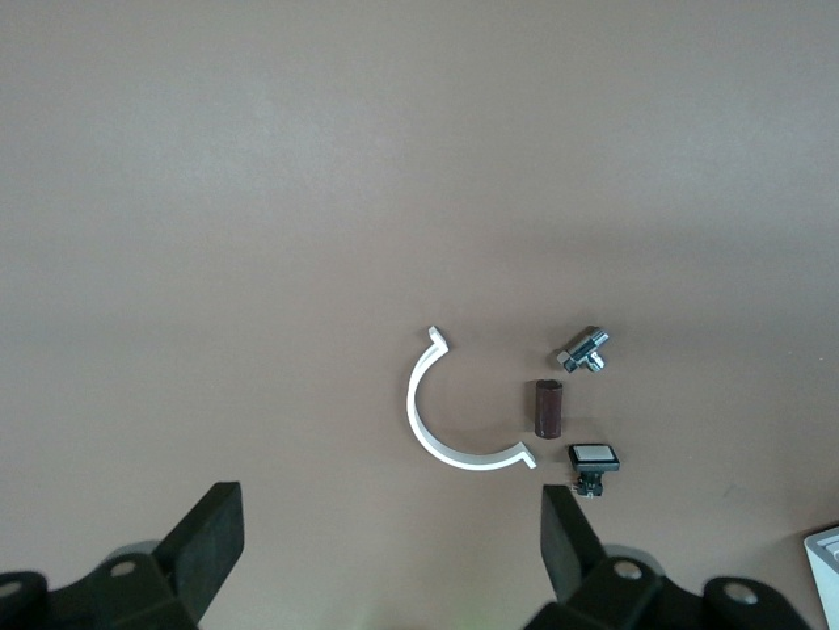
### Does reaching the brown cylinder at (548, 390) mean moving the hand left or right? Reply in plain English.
The lateral correction needed for the brown cylinder at (548, 390) is to the right.

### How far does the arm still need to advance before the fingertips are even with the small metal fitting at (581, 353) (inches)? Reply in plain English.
Projected onto the approach axis, the distance from the fingertips to the small metal fitting at (581, 353) comes to 15 in.

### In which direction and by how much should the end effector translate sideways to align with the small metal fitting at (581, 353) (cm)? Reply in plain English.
The sideways correction needed to align the end effector with the small metal fitting at (581, 353) is 18 cm to the right.

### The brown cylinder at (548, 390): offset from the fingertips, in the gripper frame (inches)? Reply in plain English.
The hand-frame displacement from the fingertips to the brown cylinder at (548, 390) is 6 in to the right, 2 in down and 15 in forward.

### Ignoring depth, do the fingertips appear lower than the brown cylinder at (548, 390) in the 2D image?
Yes.

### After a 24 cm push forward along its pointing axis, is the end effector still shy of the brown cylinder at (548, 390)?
yes

